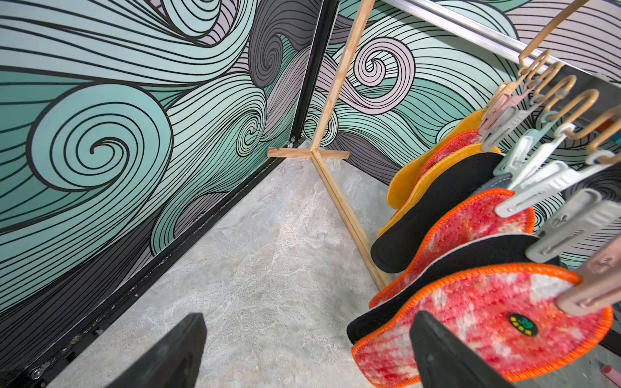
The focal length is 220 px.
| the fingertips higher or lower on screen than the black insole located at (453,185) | Lower. |
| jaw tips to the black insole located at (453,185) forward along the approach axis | 16 centimetres. |
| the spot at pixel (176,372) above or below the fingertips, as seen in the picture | Below. |
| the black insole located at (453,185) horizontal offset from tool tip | Right by 16 centimetres. |
